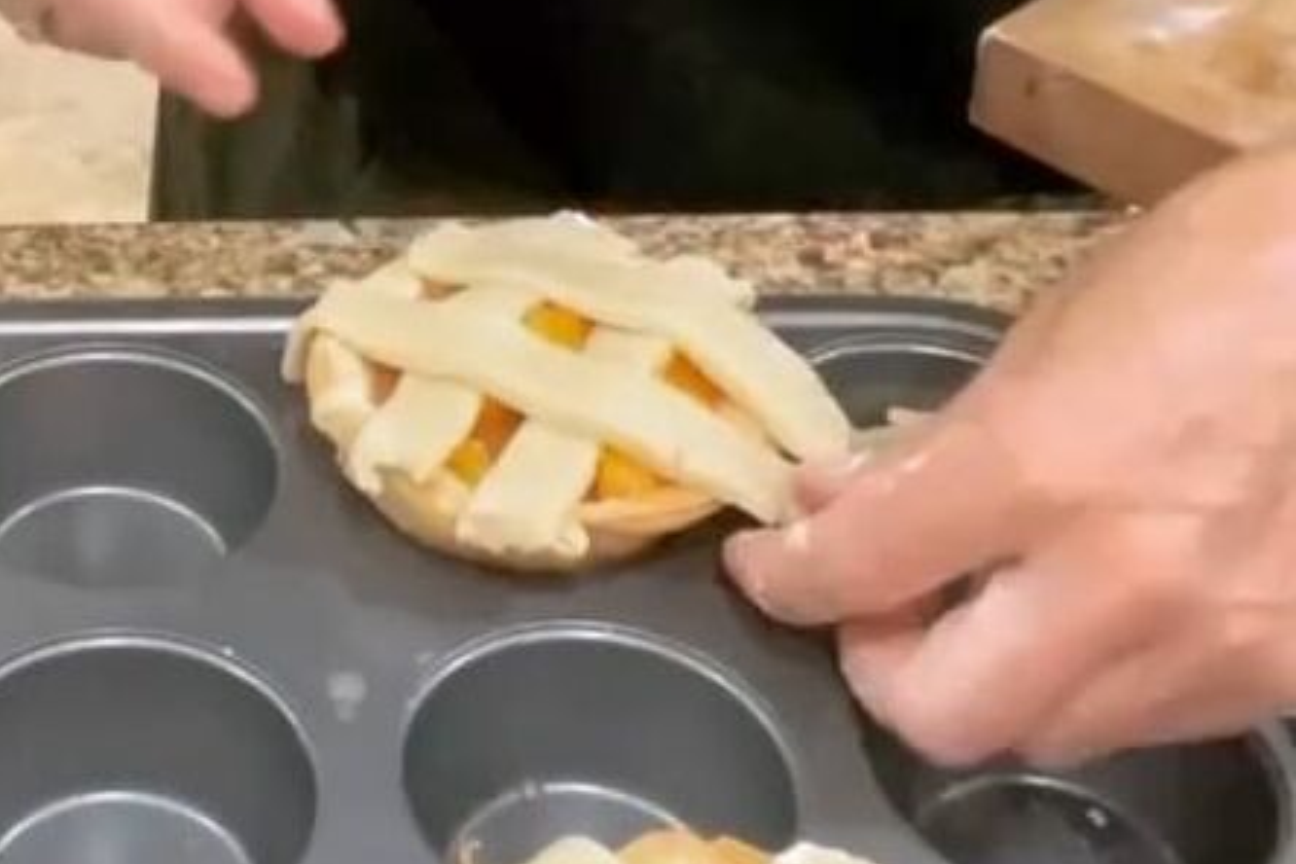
Tell me the actual length of the pastry strip at (x=558, y=389).
Options: 1.1 inches | 6.4 inches | 2.0 inches | 3.6 inches

3.6 inches

i need the depth for the empty muffin cup at (x=1101, y=827)
Options: 58.3 inches | 32.4 inches

32.4 inches

how long is the mini pie at (x=556, y=395)
Options: 7.1 inches | 22.2 inches | 12.6 inches | 4.1 inches

4.1 inches

Tell me the distance between the camera and the mini pie at (x=556, y=395).
Options: 32.2 inches | 15.0 inches | 69.0 inches

32.2 inches

